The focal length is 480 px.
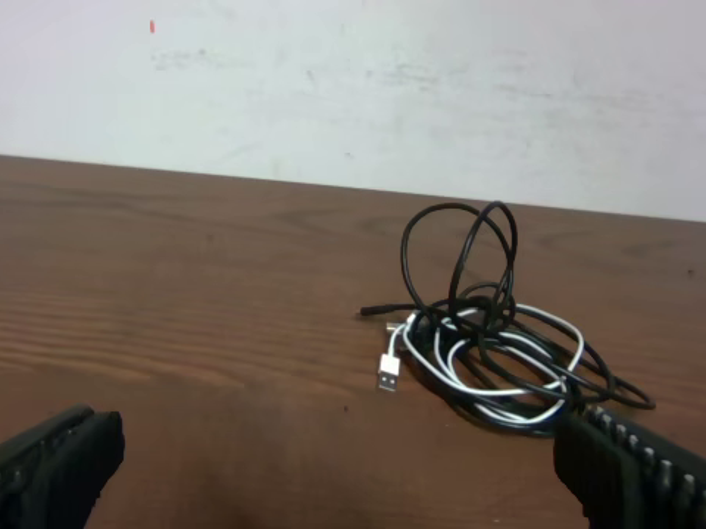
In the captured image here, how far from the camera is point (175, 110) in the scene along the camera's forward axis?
54.7cm

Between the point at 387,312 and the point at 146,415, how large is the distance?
195 mm

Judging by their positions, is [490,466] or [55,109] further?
[55,109]

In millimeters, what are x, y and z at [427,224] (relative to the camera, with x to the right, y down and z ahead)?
(84, -46, 544)

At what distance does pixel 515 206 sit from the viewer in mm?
615

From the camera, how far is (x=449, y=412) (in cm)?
31.7

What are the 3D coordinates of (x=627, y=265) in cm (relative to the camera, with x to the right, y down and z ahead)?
(29.4, 0.1, 51.6)

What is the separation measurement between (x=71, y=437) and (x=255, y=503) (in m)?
0.195

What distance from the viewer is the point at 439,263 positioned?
1.558 ft

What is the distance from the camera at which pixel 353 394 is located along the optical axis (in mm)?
319

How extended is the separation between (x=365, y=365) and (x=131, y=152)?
0.418m

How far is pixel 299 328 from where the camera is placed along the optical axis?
0.369 m

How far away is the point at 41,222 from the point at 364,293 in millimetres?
324

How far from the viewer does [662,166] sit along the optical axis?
1.953 feet

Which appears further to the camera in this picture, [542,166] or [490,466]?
[542,166]

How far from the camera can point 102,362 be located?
0.317m

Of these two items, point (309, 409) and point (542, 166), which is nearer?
point (309, 409)
